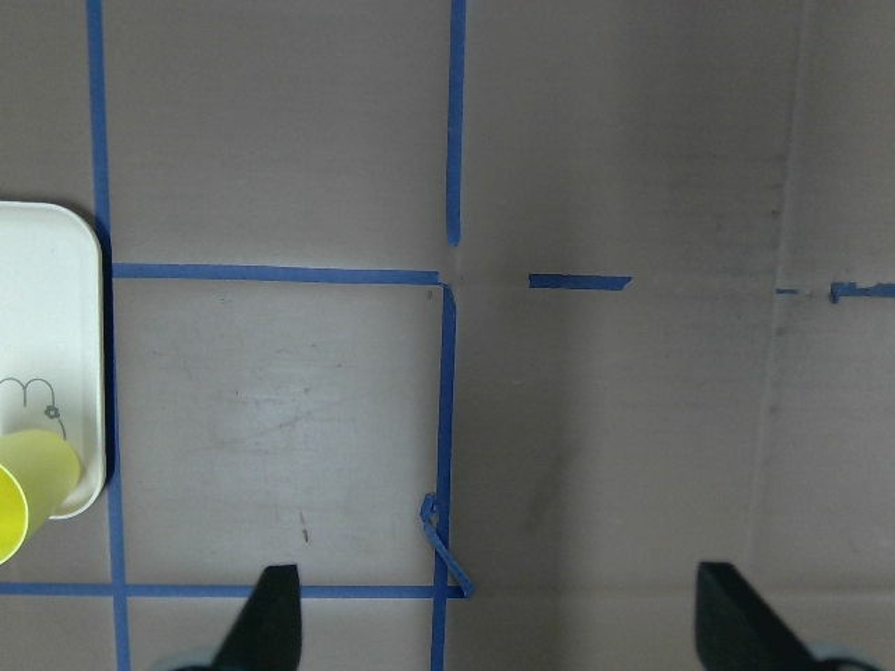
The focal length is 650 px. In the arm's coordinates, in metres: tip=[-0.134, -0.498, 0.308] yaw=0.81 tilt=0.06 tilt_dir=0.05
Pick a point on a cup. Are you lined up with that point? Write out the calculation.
Cup: pixel (38, 464)
Where the gripper would land: (450, 356)
Error right in the image ≈ -0.267 m
Error up in the image ≈ -0.058 m
Image right, in the arm's axes = (cos(yaw), sin(yaw)) = (cos(0.81), sin(0.81)) = (0.689, 0.724)
Image up, in the arm's axes = (-sin(yaw), cos(yaw)) = (-0.724, 0.689)
Move = error right * image right + error up * image up = -0.267 * (0.689, 0.724) + (-0.058) * (-0.724, 0.689) = (-0.142, -0.233) m
Goal = tip + move = (-0.134, -0.498) + (-0.142, -0.233) = (-0.276, -0.731) m
Length of the move = sqrt((-0.142)^2 + (-0.233)^2) = 0.273 m
Lined up (within 0.02 m)? 0.273 >= 0.02, so no
